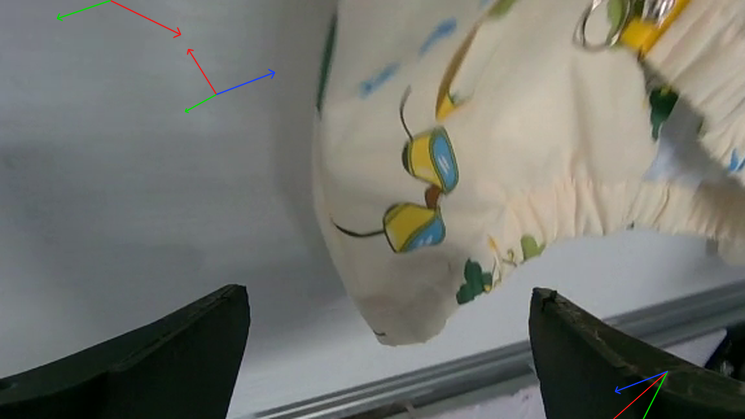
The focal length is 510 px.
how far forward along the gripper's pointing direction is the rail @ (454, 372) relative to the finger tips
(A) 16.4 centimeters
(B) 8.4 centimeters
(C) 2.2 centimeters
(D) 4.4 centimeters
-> (D) 4.4 centimeters
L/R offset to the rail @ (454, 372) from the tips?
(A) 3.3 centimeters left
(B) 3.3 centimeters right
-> (B) 3.3 centimeters right
